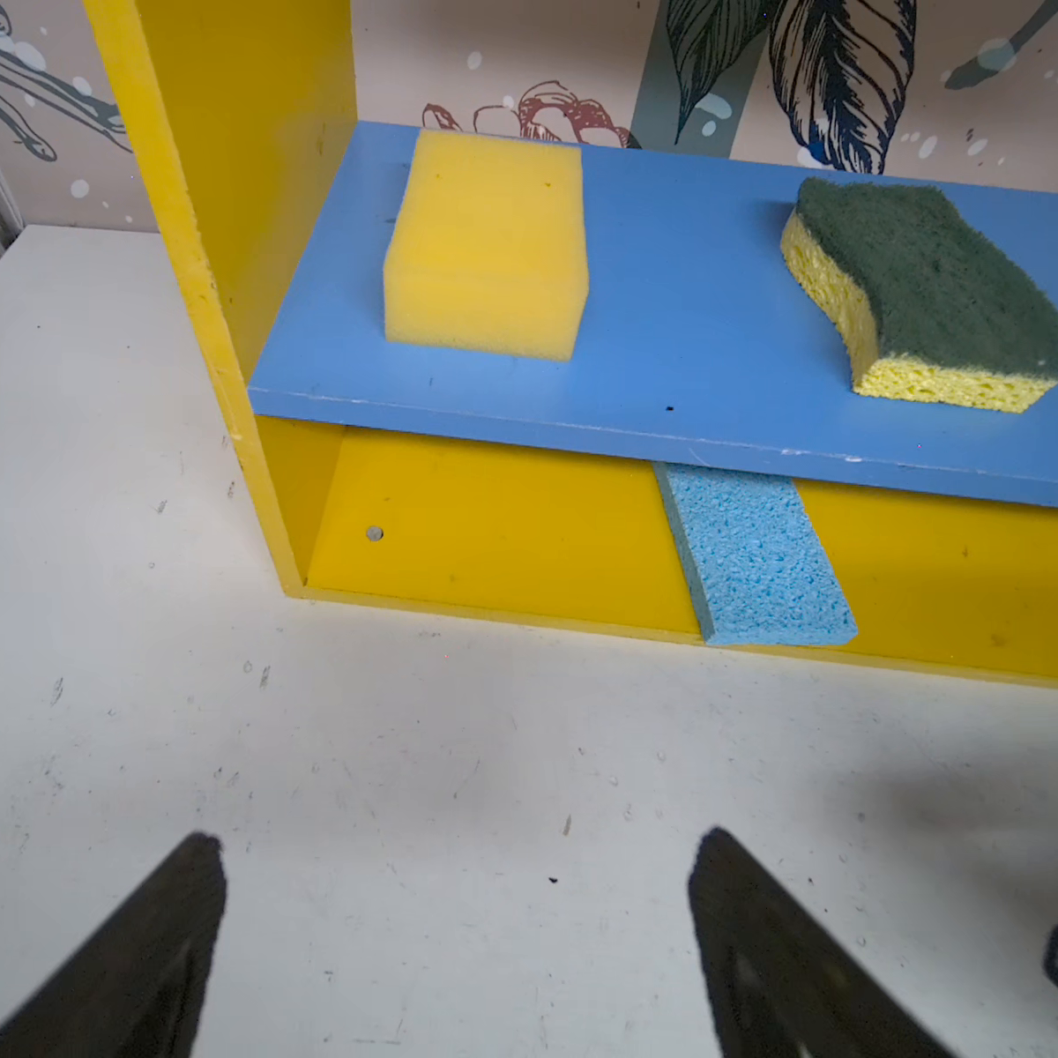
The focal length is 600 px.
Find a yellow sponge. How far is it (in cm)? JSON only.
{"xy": [488, 280], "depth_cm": 20.4}
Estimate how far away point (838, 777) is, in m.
0.28
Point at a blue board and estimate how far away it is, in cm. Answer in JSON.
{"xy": [705, 376], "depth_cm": 22.3}
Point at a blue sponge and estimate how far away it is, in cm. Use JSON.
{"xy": [752, 556], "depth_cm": 32.2}
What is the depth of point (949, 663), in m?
0.31
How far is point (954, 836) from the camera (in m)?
0.27
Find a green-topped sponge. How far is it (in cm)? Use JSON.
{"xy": [952, 328], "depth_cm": 20.9}
